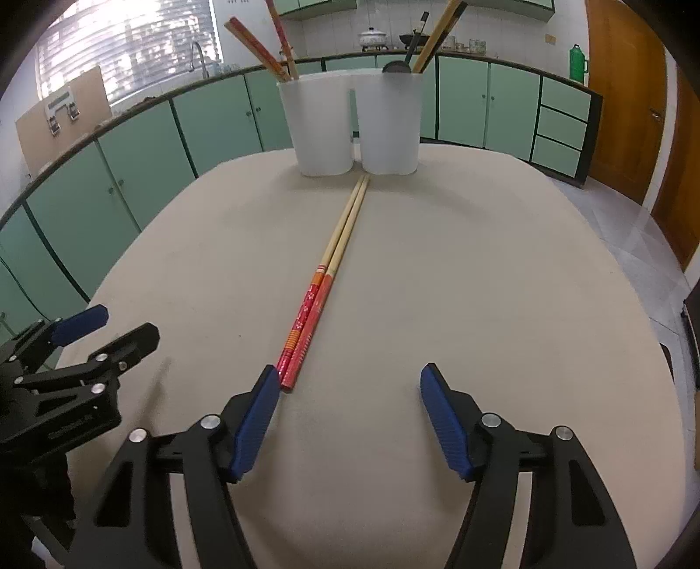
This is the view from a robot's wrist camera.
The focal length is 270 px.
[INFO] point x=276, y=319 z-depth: 16.1cm
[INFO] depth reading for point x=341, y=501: 9.1cm
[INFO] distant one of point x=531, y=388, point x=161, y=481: point x=531, y=388
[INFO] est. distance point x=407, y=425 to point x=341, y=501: 4.6cm
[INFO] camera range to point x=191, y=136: 104.8cm
